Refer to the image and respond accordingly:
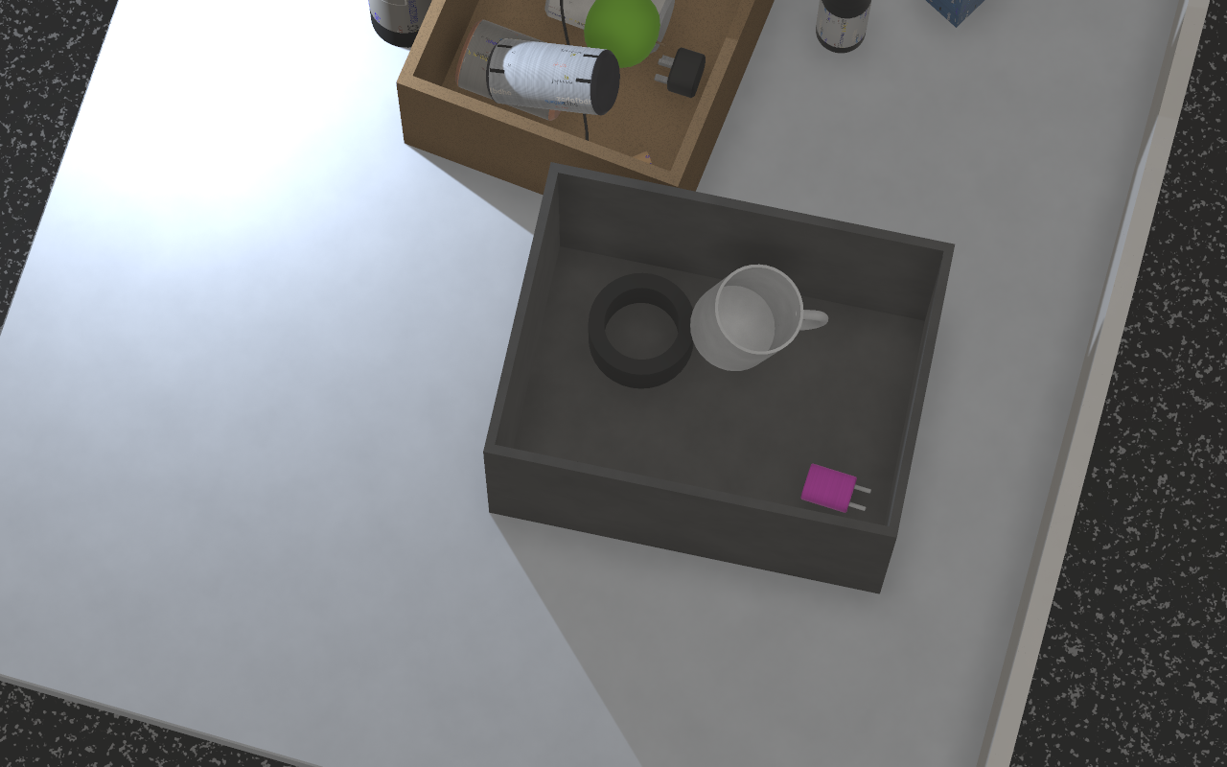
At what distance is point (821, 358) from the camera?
3.839 m

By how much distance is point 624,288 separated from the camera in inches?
149.97

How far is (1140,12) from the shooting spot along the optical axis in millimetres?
3956

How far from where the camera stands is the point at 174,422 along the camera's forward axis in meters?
3.818

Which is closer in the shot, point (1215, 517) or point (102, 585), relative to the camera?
point (102, 585)

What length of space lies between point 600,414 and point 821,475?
23.4cm

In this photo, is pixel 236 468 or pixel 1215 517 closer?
pixel 236 468

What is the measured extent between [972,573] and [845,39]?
57.4 cm

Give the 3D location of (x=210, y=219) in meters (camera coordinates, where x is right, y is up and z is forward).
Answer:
(-0.415, 0.169, 3.883)

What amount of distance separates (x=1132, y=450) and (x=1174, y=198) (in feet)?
1.122

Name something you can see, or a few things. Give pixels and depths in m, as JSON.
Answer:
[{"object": "mug", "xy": [750, 317], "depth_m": 3.806}, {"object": "plug", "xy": [831, 488], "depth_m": 3.772}]

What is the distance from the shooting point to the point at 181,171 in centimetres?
389.8

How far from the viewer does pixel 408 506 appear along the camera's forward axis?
379.3 centimetres

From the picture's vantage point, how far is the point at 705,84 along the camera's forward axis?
392.6 cm

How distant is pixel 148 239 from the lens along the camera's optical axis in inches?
152.59

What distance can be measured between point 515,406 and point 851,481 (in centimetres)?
34.7

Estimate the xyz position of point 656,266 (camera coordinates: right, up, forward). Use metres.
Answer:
(0.044, 0.120, 3.867)
